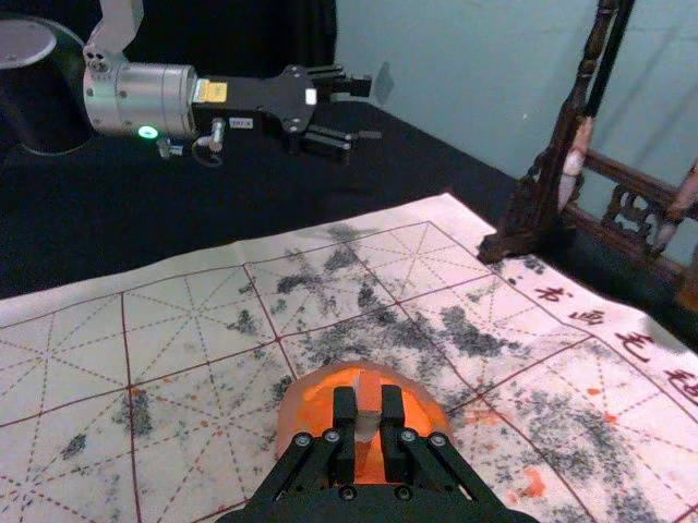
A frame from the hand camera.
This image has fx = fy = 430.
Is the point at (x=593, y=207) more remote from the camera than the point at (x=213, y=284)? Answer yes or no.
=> yes
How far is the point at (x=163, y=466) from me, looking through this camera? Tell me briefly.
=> Close to 22.6 cm.
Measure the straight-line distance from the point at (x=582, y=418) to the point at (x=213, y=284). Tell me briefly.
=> Estimated: 27.7 cm.
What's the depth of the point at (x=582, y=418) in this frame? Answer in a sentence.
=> Its depth is about 24.3 cm.
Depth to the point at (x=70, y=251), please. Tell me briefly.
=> 38.9 cm, roughly.
